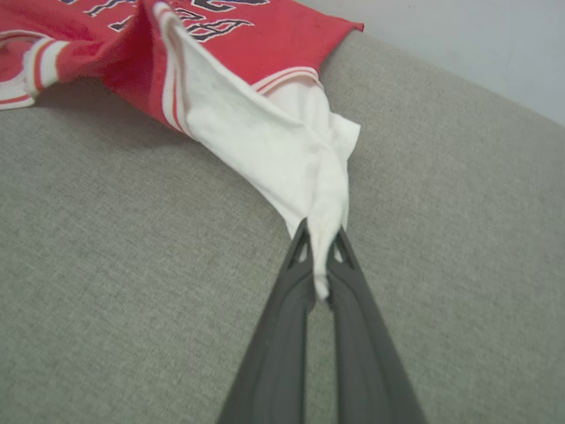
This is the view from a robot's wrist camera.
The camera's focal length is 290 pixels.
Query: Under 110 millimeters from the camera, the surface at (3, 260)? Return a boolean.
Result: false
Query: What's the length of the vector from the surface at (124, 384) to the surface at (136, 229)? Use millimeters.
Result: 75
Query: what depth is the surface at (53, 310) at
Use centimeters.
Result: 14.7
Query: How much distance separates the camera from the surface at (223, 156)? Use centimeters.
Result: 16.3
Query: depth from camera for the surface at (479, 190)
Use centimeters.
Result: 20.1
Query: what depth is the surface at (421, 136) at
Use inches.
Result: 8.7
